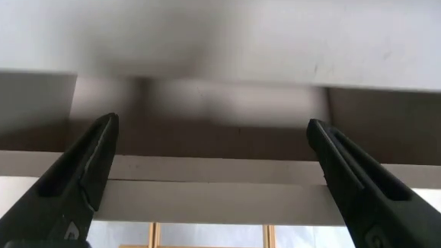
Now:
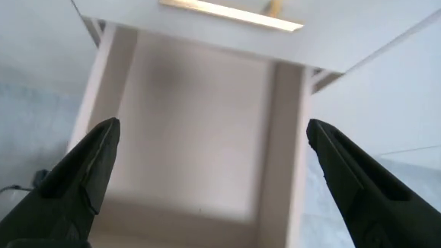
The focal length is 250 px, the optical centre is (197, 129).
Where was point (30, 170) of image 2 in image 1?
out of view
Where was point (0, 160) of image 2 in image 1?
out of view
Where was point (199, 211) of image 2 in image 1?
out of view
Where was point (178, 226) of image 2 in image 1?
out of view
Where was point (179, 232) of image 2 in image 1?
out of view
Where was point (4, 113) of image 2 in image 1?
out of view
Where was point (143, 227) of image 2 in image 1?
out of view
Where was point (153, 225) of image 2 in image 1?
out of view
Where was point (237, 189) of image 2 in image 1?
out of view
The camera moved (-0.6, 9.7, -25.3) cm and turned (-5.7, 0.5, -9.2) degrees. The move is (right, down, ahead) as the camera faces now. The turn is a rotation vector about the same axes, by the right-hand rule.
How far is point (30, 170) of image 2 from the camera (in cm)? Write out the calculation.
In image 1: out of view, so can't triangulate
Estimated depth ≈ 80.8 cm
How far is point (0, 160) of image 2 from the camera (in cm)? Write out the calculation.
In image 1: out of view, so can't triangulate
Estimated depth ≈ 80.3 cm
